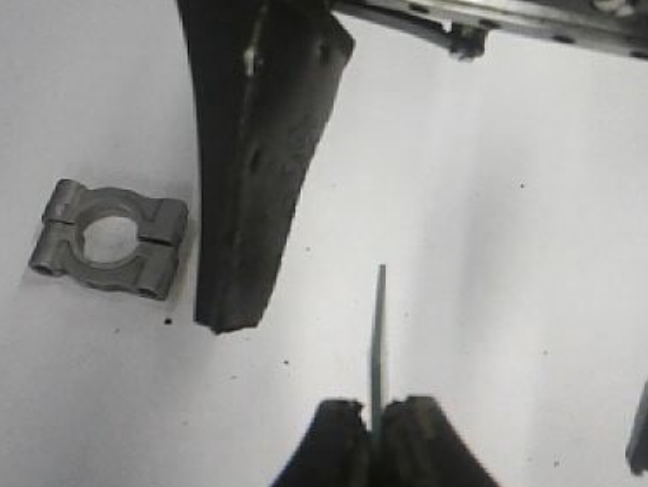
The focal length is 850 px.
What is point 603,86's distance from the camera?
0.372 m

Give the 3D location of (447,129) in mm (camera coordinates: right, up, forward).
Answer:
(53, 49, 364)

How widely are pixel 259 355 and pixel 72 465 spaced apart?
75 mm

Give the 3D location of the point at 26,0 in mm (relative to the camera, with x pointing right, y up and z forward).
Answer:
(-134, 109, 399)

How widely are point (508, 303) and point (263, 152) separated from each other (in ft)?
0.599

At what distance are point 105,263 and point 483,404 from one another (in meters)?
0.152

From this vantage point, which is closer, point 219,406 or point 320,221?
point 219,406

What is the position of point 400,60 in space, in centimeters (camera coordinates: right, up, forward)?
(3.4, 8.2, 38.1)

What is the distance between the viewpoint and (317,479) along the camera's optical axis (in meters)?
0.096

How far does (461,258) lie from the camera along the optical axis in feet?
1.102

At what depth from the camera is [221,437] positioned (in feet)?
1.005

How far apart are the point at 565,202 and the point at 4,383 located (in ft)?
0.746

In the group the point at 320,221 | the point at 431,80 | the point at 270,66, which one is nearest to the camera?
the point at 270,66

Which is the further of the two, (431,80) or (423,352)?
(431,80)

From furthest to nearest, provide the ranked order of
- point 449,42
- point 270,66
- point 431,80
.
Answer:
point 431,80
point 449,42
point 270,66

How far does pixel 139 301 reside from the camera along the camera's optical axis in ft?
1.084

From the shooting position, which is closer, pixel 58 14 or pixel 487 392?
pixel 487 392

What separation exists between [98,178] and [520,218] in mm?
173

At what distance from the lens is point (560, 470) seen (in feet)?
0.974

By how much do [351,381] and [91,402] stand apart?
9.4cm

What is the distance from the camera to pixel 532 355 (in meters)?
0.316

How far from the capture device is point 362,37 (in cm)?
38.8

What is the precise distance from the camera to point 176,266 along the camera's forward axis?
13.17 inches
